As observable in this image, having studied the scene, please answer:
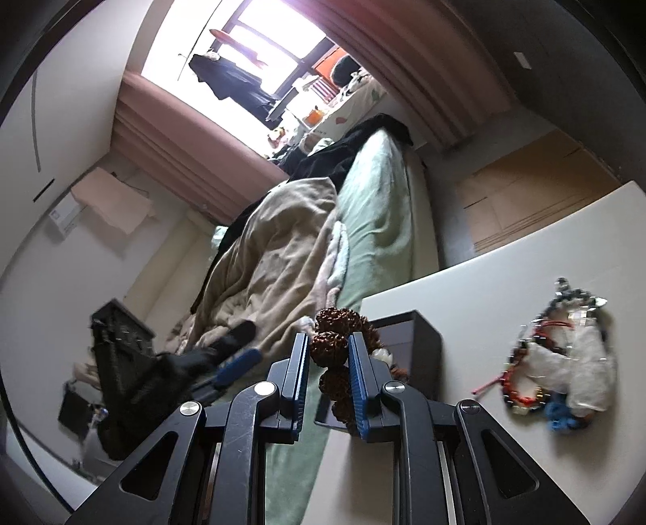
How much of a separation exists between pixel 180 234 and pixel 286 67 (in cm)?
198.7

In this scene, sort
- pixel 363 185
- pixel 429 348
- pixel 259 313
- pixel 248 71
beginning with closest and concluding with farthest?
pixel 429 348 < pixel 259 313 < pixel 363 185 < pixel 248 71

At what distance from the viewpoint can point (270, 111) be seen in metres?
1.55

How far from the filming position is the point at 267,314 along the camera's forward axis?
0.47 m

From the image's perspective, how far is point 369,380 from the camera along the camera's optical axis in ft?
0.26

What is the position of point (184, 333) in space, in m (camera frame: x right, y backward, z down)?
(-0.781, -1.190, 0.309)

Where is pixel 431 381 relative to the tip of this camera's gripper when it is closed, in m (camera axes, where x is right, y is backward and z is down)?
(0.095, -0.070, 0.058)

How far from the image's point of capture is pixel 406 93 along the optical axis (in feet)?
3.35

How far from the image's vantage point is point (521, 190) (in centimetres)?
70.7

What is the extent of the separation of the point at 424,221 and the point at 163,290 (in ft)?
6.96

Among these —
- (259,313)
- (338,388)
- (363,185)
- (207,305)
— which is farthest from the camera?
(207,305)

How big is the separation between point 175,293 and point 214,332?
156.7 centimetres

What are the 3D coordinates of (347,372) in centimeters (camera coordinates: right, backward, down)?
(1.0, -11.5, 4.6)

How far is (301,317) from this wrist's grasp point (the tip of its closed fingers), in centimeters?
31.4

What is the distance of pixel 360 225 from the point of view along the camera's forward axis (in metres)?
0.57

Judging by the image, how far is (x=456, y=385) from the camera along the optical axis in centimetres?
19.3

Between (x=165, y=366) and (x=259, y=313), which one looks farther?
(x=259, y=313)

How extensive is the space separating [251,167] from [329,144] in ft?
2.29

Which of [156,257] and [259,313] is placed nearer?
[259,313]

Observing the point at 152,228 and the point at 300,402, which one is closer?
the point at 300,402

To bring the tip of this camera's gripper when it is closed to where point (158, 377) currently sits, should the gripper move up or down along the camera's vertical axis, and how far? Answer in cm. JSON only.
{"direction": "down", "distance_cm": 2.5}

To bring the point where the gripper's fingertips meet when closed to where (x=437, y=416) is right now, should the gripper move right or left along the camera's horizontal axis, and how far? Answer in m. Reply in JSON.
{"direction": "right", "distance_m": 0.034}

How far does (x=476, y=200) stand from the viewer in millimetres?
893

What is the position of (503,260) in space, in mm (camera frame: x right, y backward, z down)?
(193, -222, -18)

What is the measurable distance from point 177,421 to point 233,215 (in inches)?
91.60

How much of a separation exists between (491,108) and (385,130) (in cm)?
72.7

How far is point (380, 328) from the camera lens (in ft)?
0.84
